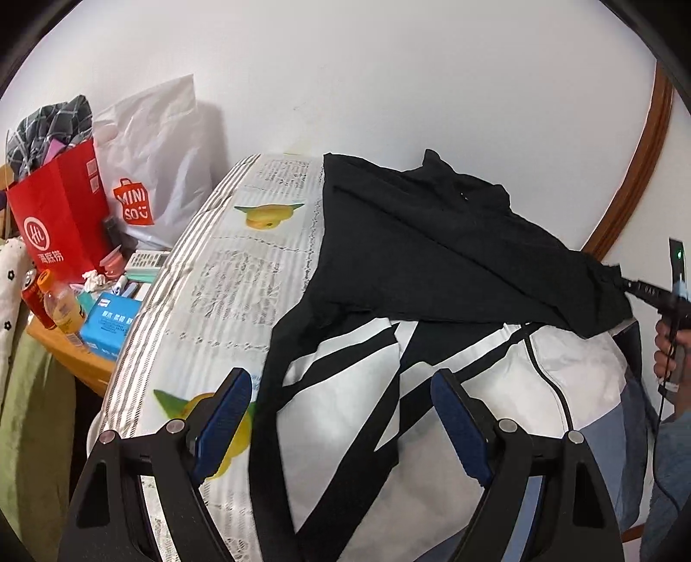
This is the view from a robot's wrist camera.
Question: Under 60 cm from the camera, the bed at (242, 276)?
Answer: yes

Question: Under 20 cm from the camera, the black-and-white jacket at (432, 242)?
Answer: no

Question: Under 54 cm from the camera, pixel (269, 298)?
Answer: yes

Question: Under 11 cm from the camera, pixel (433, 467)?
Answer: no

